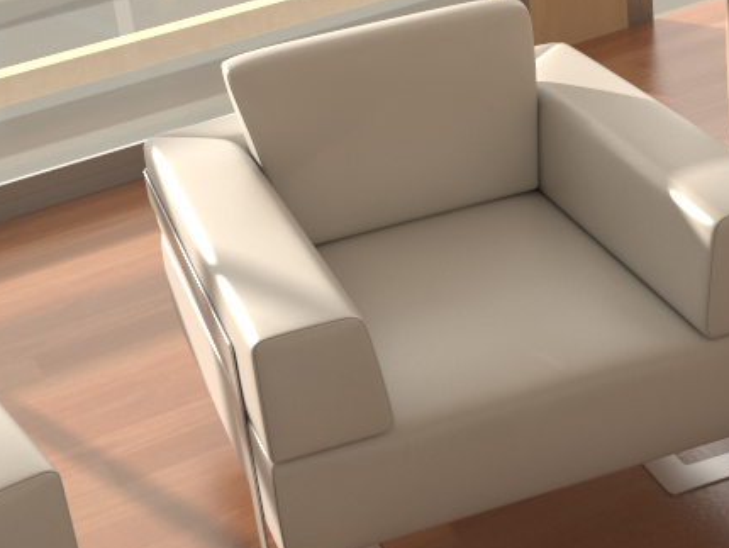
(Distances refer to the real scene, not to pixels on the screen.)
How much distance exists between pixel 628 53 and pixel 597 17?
20 cm

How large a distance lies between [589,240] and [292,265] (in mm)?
624

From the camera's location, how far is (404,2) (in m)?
4.33

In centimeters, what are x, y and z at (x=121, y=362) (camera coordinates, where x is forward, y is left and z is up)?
(325, 52, -19)

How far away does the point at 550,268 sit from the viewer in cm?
253

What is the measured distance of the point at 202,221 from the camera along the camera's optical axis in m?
2.45

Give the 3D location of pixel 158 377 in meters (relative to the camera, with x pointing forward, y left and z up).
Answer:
(3.18, 0.43, -0.22)

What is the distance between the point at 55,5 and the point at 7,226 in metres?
0.60

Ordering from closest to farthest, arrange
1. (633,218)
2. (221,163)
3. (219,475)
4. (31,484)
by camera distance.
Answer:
(31,484)
(633,218)
(221,163)
(219,475)

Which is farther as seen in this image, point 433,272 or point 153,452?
point 153,452

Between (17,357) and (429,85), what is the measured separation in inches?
47.2

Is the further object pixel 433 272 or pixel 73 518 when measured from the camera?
pixel 73 518

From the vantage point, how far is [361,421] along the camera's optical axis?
2179 millimetres

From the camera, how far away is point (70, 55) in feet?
12.9

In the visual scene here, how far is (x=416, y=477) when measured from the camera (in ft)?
7.38

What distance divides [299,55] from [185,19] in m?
1.45

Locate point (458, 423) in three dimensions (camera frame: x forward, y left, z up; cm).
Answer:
(224, -14, -22)

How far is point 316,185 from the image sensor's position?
2.69 metres

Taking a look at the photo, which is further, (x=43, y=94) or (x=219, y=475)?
(x=43, y=94)

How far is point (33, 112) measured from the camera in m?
3.93

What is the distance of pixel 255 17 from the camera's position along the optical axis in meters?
4.13

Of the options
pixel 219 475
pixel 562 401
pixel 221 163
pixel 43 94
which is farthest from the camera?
pixel 43 94

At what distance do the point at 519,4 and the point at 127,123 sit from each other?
5.25 ft
